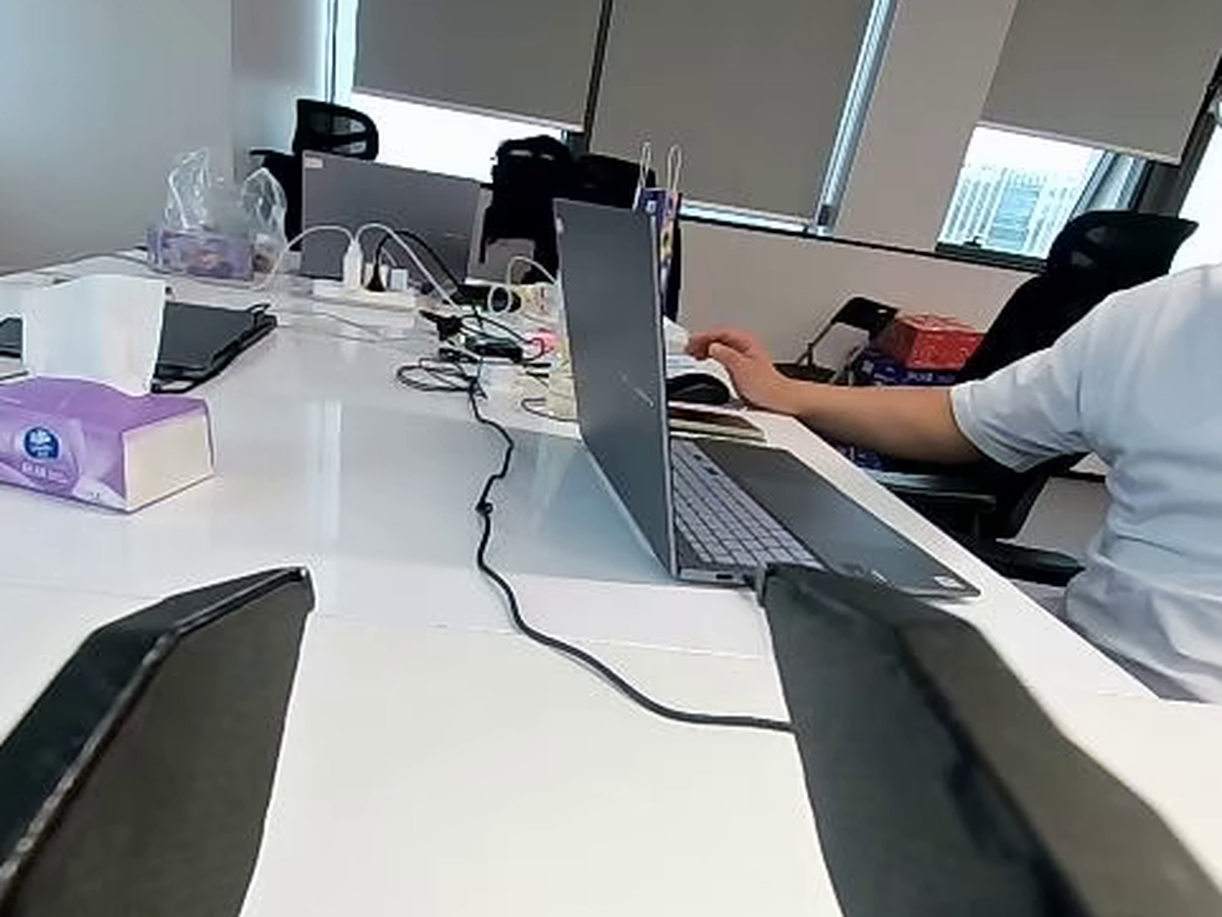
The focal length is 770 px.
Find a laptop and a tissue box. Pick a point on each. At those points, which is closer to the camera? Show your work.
Laptop: pixel (720, 511), depth ≈ 68.4 cm
Tissue box: pixel (77, 440), depth ≈ 50.9 cm
Compare the depths: 50.9 < 68.4
Closer to the camera: tissue box
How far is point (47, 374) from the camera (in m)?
0.552
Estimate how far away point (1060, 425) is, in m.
0.919
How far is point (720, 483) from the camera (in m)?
0.772
